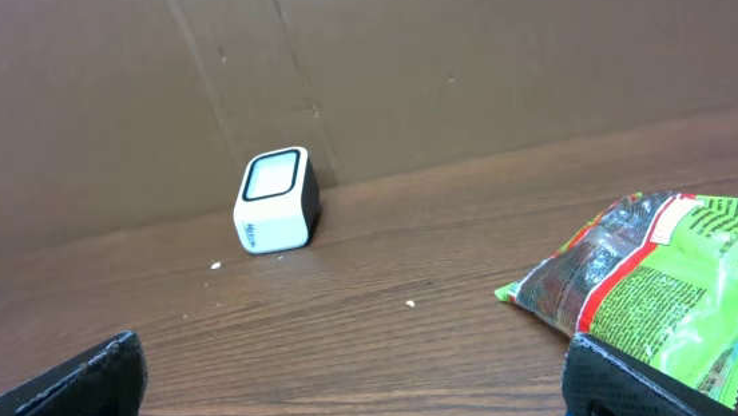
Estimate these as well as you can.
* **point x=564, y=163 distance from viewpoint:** 532 mm
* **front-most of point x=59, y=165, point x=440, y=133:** point x=440, y=133
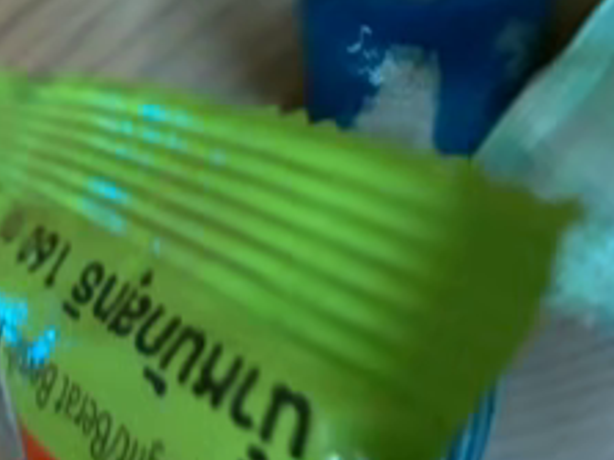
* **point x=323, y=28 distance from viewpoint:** 226 mm
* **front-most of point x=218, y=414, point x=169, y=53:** point x=218, y=414
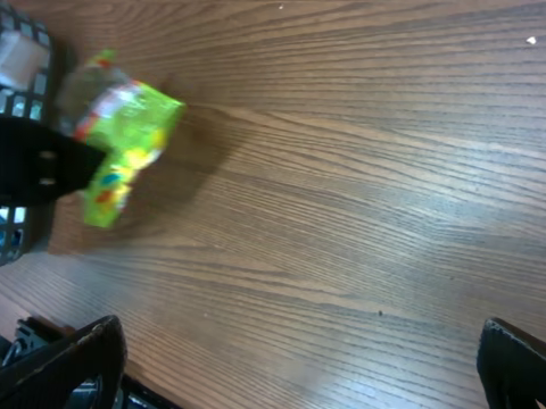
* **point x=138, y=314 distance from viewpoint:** 498 mm
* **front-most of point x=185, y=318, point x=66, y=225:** point x=185, y=318
